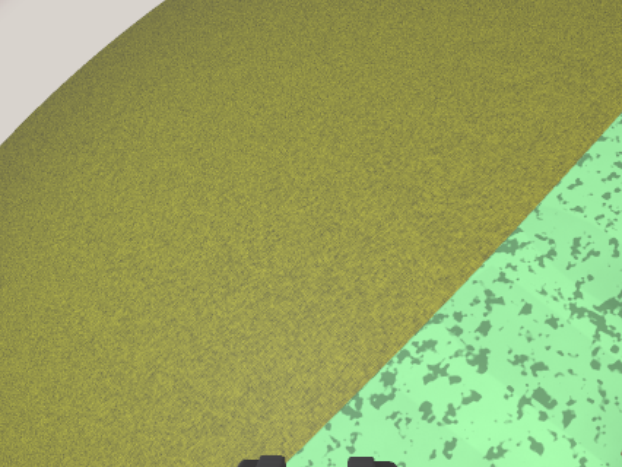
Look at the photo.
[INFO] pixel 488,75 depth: 1.4 m
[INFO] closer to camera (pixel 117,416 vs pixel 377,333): Pixel 377,333
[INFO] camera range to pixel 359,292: 1.1 m
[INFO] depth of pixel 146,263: 1.6 m
